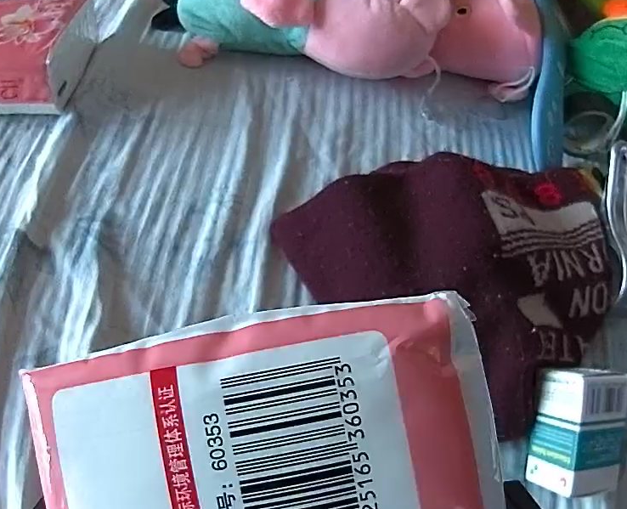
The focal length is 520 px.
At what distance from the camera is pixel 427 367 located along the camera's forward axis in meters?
0.09

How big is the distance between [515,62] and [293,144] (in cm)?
18.0

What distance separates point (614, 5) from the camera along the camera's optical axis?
328 millimetres

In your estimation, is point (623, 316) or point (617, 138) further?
point (617, 138)

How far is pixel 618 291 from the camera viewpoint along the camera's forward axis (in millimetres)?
274

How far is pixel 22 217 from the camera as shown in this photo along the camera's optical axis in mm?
265

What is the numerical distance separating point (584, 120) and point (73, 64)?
357mm

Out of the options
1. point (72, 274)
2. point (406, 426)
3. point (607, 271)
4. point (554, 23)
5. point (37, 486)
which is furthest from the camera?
point (554, 23)

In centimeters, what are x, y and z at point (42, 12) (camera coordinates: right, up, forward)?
(-17.4, 16.9, 29.1)

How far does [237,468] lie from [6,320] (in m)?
0.21

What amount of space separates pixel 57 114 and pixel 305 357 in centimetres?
30.1

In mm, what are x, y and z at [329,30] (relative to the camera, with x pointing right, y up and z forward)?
(11, 144, 315)

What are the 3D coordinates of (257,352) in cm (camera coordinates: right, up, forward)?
(-1.0, -1.6, 8.7)

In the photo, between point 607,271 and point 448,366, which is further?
point 607,271

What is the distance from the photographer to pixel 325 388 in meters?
0.09

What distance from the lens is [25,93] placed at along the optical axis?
11.14 inches

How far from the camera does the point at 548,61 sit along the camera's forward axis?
0.33 m

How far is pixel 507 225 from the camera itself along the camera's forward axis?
0.25 meters

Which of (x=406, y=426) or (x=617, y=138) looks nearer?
(x=406, y=426)

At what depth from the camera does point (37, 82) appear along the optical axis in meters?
0.28

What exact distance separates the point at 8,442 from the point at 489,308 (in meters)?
0.24

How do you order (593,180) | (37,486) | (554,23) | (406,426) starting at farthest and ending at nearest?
(554,23) → (593,180) → (37,486) → (406,426)

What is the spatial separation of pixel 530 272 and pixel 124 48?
0.31 metres
